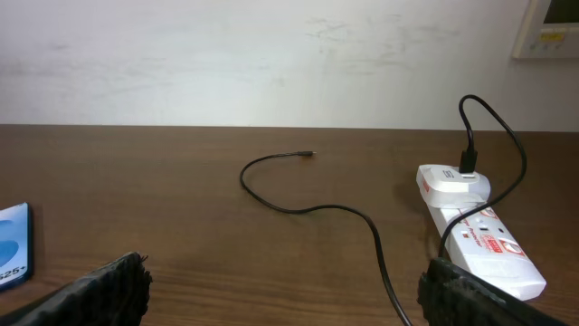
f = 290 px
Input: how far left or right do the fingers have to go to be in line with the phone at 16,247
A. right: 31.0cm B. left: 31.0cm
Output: B.
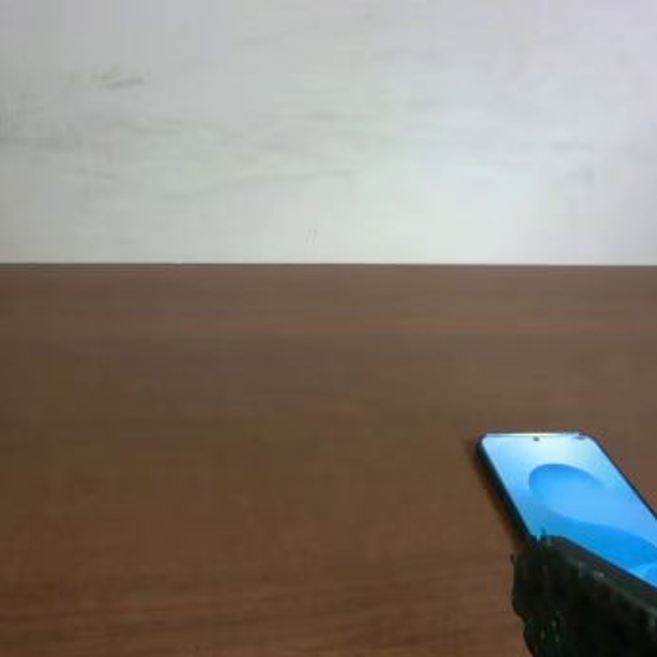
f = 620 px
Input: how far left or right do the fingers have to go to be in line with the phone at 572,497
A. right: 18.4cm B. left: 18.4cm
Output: A.
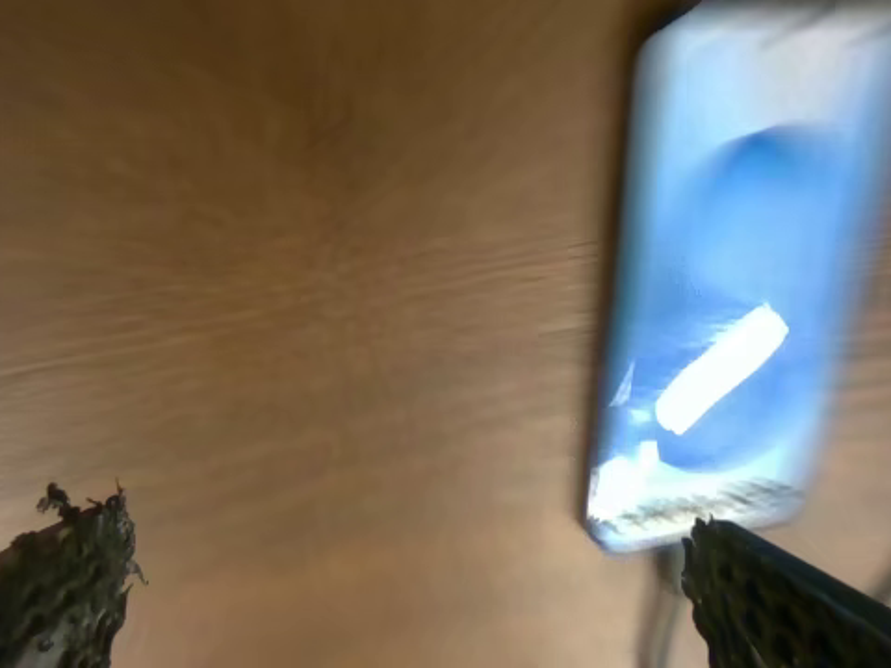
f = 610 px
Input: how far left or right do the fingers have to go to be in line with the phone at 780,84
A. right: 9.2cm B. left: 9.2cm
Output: A.
